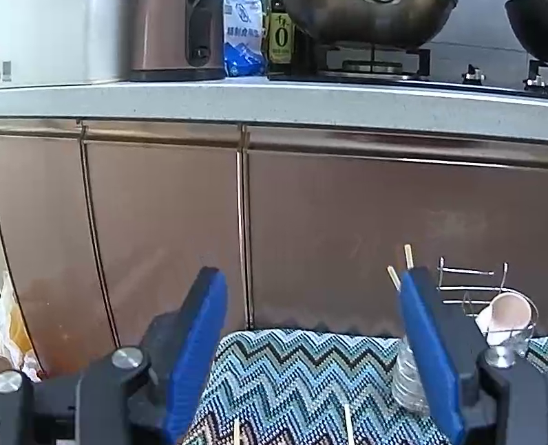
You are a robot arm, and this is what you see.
> Check whether the distance from the camera to the copper cabinet fronts at pixel (445, 239) exceeds 30 centimeters. Yes or no?
yes
> Tell me the distance from the camera to the spot at (206, 53). A rough figure will do. Reply in plain English.
Estimated at 55 centimeters.
